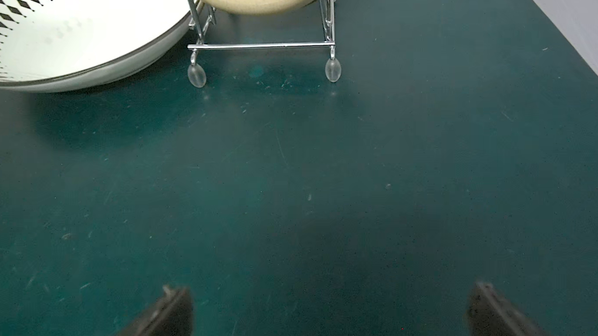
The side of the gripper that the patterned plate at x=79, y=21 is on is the left.
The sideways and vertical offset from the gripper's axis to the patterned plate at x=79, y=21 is 267 millimeters to the left and 53 millimeters up.
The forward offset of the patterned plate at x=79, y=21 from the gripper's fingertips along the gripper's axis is 266 millimeters.
